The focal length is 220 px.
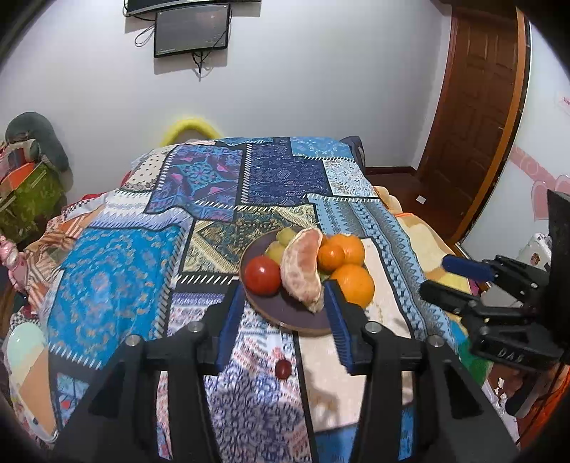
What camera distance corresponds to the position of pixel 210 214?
0.407 m

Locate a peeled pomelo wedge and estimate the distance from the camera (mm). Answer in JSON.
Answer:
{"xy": [303, 268], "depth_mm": 265}

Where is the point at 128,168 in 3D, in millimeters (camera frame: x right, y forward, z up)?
(-992, 1089, 386)

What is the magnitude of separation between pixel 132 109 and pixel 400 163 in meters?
2.331

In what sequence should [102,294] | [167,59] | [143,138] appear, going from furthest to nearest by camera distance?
[143,138], [167,59], [102,294]

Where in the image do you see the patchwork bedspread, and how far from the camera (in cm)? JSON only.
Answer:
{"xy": [213, 200], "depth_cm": 43.6}

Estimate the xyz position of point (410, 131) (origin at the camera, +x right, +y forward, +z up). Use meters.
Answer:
(1.201, 1.713, 0.945)

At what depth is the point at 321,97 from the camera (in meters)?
1.264

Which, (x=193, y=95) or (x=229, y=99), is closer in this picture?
(x=193, y=95)

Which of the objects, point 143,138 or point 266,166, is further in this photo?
point 143,138

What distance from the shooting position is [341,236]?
0.321 meters

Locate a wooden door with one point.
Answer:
(474,107)

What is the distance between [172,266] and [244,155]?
386 mm

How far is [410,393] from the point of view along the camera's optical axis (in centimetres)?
18.7

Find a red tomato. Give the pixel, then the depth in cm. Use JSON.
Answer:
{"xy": [261, 274], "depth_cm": 26.5}

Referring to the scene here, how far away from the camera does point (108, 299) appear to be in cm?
21.7

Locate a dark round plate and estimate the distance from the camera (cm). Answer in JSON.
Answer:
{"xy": [285, 315], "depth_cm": 26.1}

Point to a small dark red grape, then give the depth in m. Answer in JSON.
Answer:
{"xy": [283, 369], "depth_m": 0.208}

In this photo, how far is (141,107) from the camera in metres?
0.900

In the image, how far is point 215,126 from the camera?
1.172 metres

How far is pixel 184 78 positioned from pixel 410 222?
126.0cm

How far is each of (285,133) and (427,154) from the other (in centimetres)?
150.3

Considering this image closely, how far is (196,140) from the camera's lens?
1.159 m
